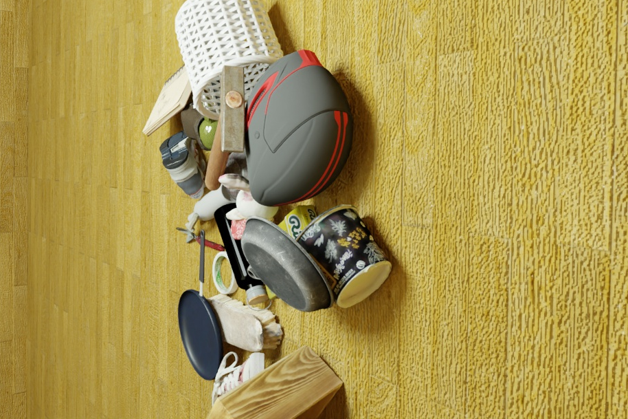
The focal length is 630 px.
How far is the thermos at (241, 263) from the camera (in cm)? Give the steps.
Opposite edges: (221, 206), (257, 304)
Real size parallel to the image plane ≈ 21.2 cm
Size in pixels = √((257 − 221)² + (304 − 206)²) = 104 px
Depth = focal length × real size / size in pixels = 630 × 21.2 / 104 = 128.4 cm
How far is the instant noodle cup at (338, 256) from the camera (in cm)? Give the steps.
Opposite edges: (317, 215), (369, 296)
Real size parallel to the image plane ≈ 15.0 cm
Size in pixels = √((369 − 317)² + (296 − 215)²) = 96 px
Depth = focal length × real size / size in pixels = 630 × 15.0 / 96 = 98.4 cm
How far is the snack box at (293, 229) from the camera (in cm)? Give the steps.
Opposite edges: (312, 204), (268, 296)
Real size parallel to the image plane ≈ 19.0 cm
Size in pixels = √((312 − 268)² + (296 − 204)²) = 102 px
Depth = focal length × real size / size in pixels = 630 × 19.0 / 102 = 117.4 cm
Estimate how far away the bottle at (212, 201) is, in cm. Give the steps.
Opposite edges: (200, 219), (237, 191)
Real size parallel to the image plane ≈ 10.5 cm
Size in pixels = √((237 − 200)² + (219 − 191)²) = 46 px
Depth = focal length × real size / size in pixels = 630 × 10.5 / 46 = 143.8 cm
